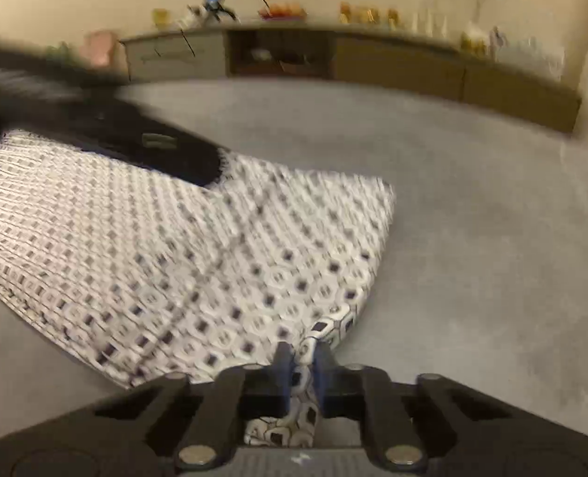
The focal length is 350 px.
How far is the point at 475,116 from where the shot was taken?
1.446 ft

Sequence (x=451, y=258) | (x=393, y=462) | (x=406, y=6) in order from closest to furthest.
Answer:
(x=393, y=462), (x=451, y=258), (x=406, y=6)

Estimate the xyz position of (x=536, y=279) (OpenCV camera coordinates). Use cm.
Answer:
(17.3, 2.4, 20.4)

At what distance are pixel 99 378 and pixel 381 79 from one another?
57.91 inches

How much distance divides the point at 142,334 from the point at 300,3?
182.4cm

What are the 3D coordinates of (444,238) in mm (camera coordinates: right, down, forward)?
(108, -2, 235)

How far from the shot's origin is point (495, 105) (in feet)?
4.020

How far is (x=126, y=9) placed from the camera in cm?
160.6

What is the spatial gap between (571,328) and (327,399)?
19.7 cm

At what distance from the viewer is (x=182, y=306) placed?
160mm

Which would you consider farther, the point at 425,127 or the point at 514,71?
the point at 514,71

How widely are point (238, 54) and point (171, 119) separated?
1.329m

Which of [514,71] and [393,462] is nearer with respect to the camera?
[393,462]

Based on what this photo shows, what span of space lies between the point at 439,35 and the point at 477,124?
123.8 centimetres

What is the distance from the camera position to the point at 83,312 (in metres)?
0.175

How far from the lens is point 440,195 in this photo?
0.275m

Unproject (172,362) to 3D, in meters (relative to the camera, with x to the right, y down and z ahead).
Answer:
(-0.054, 0.053, 0.139)

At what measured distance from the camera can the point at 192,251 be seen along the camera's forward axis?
7.34 inches

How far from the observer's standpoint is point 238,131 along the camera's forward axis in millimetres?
367

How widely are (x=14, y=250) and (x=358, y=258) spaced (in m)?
0.267

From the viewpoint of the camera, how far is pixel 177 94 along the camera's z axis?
0.493 meters

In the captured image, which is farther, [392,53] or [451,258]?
[392,53]

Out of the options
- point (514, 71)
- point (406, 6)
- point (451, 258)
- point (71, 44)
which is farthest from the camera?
point (71, 44)
